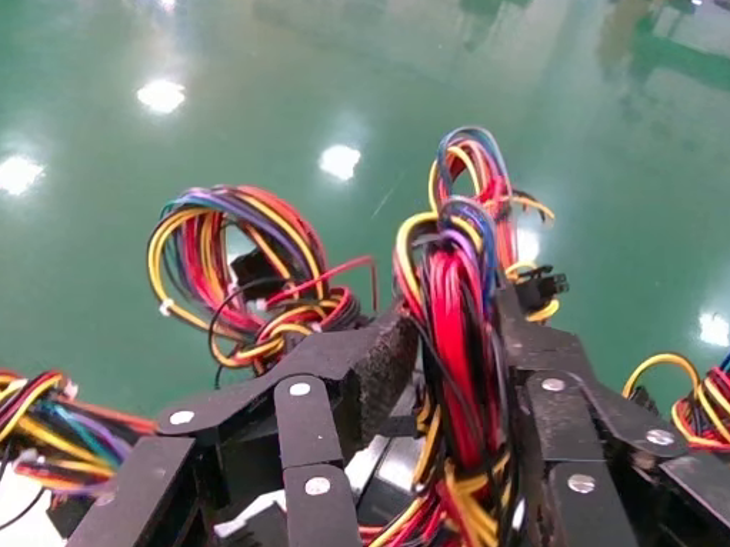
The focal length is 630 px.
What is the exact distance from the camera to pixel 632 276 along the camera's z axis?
1957 millimetres

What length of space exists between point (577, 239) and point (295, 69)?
1.23 m

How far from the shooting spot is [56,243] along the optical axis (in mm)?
1584

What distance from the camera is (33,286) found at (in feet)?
4.85

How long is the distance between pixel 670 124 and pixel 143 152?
7.360 feet

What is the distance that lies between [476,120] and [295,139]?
0.76 meters

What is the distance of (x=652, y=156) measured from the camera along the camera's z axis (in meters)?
2.53

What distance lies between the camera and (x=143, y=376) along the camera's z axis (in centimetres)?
136.5

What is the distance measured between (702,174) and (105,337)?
7.618 ft

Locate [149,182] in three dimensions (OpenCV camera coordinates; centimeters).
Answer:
(-60.2, -25.6, 180.4)

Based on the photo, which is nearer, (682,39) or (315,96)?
(315,96)

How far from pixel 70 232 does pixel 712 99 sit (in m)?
2.99

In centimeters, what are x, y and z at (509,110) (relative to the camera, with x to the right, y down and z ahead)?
(59.4, -66.7, 254.4)

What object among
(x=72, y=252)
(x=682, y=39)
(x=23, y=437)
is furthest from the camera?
(x=682, y=39)

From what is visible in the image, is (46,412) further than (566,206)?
No

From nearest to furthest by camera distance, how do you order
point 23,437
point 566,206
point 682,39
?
point 23,437 → point 566,206 → point 682,39

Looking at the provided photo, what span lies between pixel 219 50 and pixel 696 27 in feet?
9.89

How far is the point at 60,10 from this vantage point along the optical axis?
2372 millimetres

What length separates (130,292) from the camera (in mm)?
1519

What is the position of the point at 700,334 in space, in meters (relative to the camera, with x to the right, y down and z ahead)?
(1.021, 0.186, 1.817)

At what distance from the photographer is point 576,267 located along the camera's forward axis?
6.349 feet

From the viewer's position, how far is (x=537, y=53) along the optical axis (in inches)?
117.89

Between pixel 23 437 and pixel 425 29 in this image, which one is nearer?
pixel 23 437
